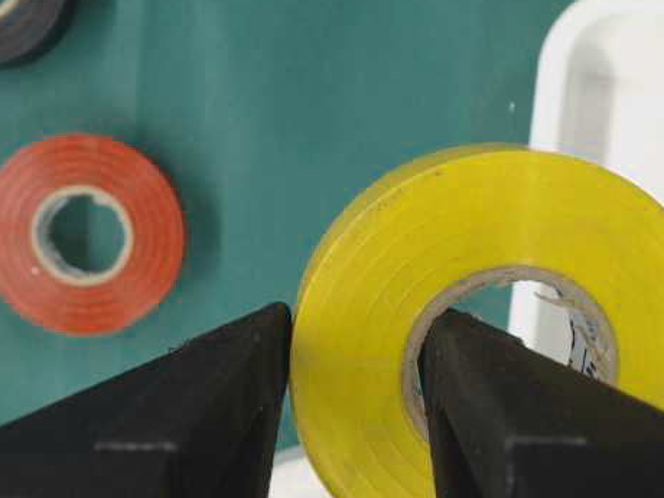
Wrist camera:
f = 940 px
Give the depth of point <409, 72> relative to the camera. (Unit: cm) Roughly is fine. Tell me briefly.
Close to 36 centimetres.
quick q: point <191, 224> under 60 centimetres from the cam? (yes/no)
Yes
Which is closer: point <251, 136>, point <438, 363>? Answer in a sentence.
That's point <438, 363>.
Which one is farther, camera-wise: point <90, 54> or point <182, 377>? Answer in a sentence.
That's point <90, 54>.
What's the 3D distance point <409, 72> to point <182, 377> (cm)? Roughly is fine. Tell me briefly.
~26 centimetres
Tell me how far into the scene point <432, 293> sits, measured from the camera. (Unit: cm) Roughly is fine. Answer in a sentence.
I'd say 14 centimetres.
